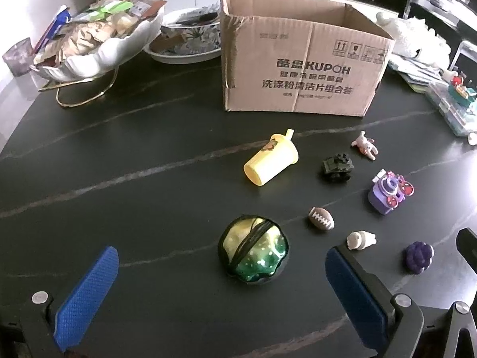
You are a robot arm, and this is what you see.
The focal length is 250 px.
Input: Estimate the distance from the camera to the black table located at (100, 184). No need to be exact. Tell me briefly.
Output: It's 29 cm away.
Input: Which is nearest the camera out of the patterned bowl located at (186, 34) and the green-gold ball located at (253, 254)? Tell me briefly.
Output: The nearer one is the green-gold ball.
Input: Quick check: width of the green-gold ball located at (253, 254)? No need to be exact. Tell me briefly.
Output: 6 cm
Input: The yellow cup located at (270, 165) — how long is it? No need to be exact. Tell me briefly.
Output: 7 cm or so.
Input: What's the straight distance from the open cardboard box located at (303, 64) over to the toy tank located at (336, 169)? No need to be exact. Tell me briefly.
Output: They're about 14 cm apart.
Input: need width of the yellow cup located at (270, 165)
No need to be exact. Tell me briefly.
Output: My estimate is 3 cm.
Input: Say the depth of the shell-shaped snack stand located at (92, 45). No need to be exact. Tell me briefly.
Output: I'd say 31 cm.
